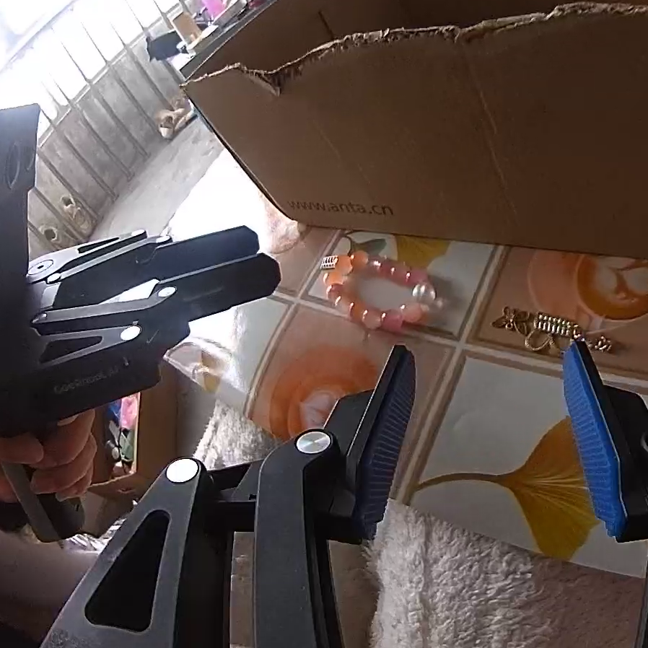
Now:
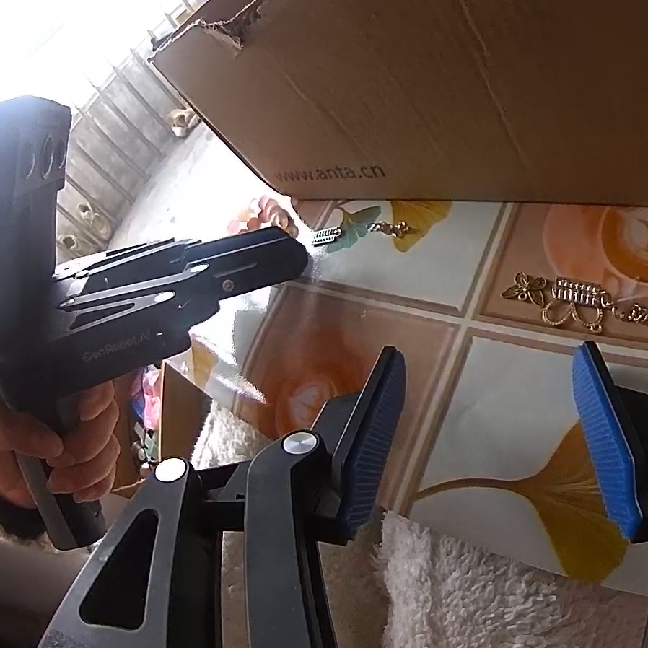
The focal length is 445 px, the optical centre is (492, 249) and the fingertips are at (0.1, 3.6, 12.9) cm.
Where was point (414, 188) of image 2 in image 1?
[418, 227]
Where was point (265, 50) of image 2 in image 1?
[300, 100]
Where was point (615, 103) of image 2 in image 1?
[598, 178]
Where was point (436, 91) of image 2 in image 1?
[450, 155]
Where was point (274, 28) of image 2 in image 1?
[311, 85]
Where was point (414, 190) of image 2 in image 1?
[417, 228]
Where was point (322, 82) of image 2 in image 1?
[349, 135]
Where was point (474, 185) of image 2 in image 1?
[471, 229]
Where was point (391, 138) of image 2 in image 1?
[402, 186]
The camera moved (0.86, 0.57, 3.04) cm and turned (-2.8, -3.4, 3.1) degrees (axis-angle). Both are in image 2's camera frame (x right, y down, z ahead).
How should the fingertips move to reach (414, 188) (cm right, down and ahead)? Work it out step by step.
Match in image 1: (418, 227)
Lens distortion: small
Without the rotation = (418, 227) rotated by (2.8, 3.4, -3.1) degrees = (443, 209)
Disparity in x = 443 - 414 = 29 px
Pixels from centre = 443 - 492 = -49 px
Depth = (focal length · move right - pixels from centre · move ahead) / disparity = (445 · 0.86 - (-49) · 3.04) / 29 = (382.7 - (-148.96)) / 29 = 531.66 / 29 = 18.3 cm
Right of the camera = (x - centre x) · depth / focal length = (414 - 492) · 18.3 / 445 = -3.2 cm
Down from the camera = (y - centre y) · depth / focal length = (188 - 249) · 18.3 / 445 = -2.5 cm
Offset = (right, down, depth) - fingertips = (-3.2, -2.5, 18.3) - (0.1, 3.6, 12.9) = (-3.3, -6.1, 5.4) cm
Between the fingers? no
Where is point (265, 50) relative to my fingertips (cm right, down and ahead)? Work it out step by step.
Match in image 1: (300, 100)
Lens distortion: too large to triangulate
Depth by eye ≈ 12.5 cm
Right of the camera ≈ -7.7 cm
Down from the camera ≈ -6.7 cm
Offset = (right, down, depth) - fingertips = (-7.7, -6.7, 12.5) - (0.1, 3.6, 12.9) = (-7.8, -10.3, -0.4) cm
Between the fingers? no
